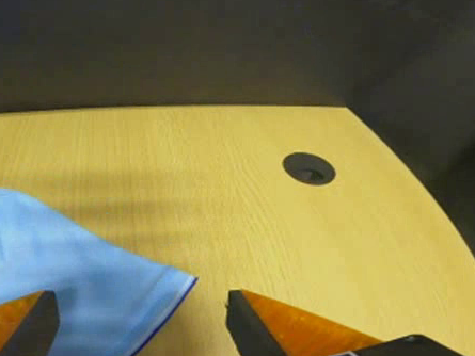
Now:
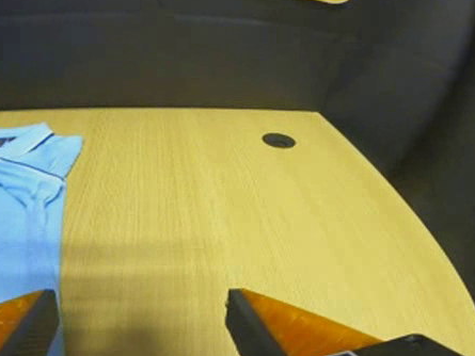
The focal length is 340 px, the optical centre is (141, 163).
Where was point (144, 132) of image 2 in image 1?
[88, 164]
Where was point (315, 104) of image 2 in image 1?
[345, 98]
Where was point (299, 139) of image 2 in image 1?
[338, 164]
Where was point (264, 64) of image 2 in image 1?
[288, 41]
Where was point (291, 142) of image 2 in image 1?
[329, 172]
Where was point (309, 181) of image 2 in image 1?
[364, 258]
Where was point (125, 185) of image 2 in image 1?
hidden
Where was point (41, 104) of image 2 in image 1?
out of view
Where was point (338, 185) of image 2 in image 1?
[403, 259]
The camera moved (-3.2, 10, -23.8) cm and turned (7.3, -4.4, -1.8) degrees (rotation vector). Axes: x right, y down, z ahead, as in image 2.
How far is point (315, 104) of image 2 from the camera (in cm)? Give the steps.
Match in image 1: (345, 98)
Lens distortion: too large to triangulate
Estimated depth ~ 63.7 cm
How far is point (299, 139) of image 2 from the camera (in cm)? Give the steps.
Match in image 1: (338, 164)
Lens distortion: too large to triangulate
Estimated depth ~ 55.8 cm
